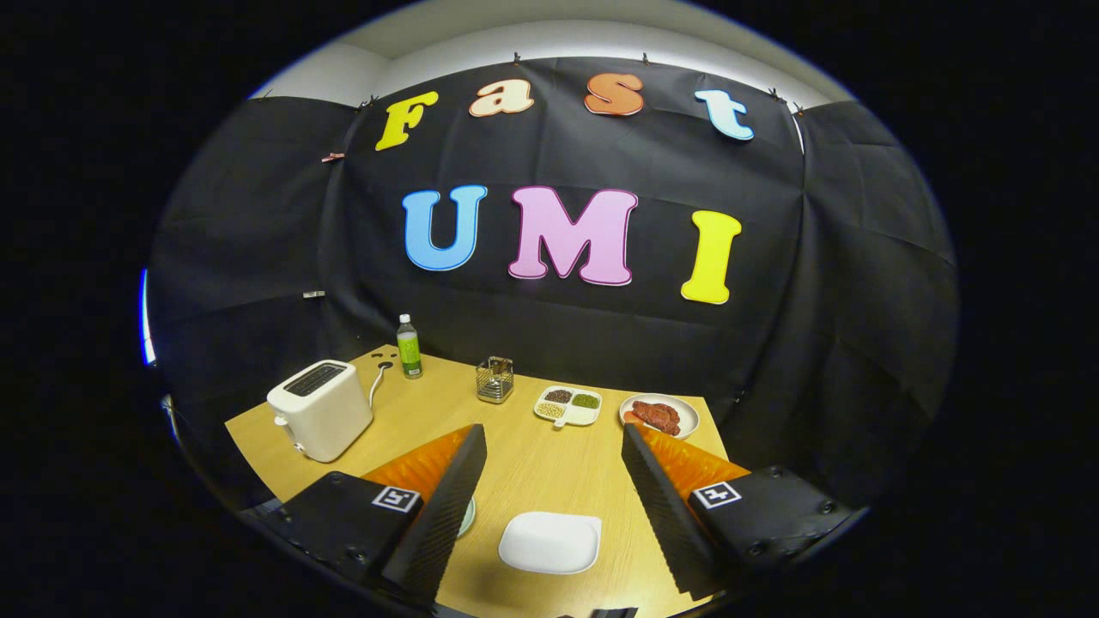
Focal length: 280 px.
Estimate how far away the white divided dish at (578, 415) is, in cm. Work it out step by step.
True span ≈ 16.0 cm
Edges: (535, 401), (599, 413)
Span in the image = sqrt((599 - 535)^2 + (413 - 401)^2) = 65 px
Depth = focal length * true span / span in the image = 280 * 16.0 / 65 = 68.9 cm
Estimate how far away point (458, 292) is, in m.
0.868
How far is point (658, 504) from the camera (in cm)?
7.9
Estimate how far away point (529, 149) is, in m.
0.686
